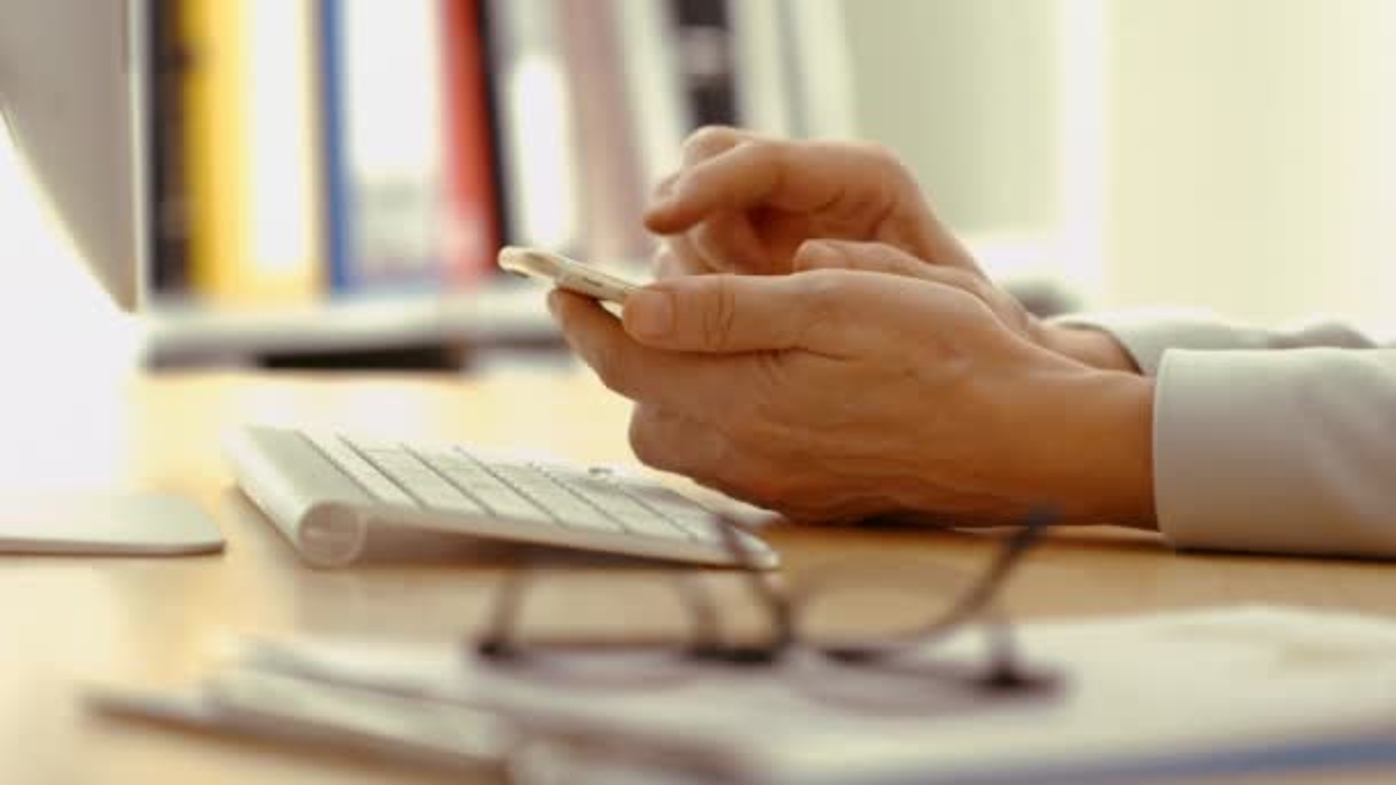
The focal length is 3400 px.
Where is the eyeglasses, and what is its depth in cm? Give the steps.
Pixel: (800, 636)
Edges: (474, 646), (1011, 632)
Size in the image = sqrt((1011 - 474)**2 + (646 - 632)**2) = 537 px
True size ~ 12.4 cm
Distance from the camera = focal length * true size / size in the image = 3400 * 12.4 / 537 = 78.5 cm
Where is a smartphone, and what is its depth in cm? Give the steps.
Pixel: (565, 274)
Edges: (499, 253), (634, 290)
Size in the image = sqrt((634 - 499)**2 + (290 - 253)**2) = 140 px
True size ~ 4.6 cm
Distance from the camera = focal length * true size / size in the image = 3400 * 4.6 / 140 = 111.7 cm
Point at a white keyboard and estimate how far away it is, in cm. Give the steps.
Pixel: (467, 501)
Edges: (233, 469), (774, 552)
Size in the image = sqrt((774 - 233)**2 + (552 - 469)**2) = 547 px
True size ~ 17.2 cm
Distance from the camera = focal length * true size / size in the image = 3400 * 17.2 / 547 = 106.9 cm
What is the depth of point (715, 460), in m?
1.144
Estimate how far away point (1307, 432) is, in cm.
109.3
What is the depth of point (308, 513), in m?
1.035
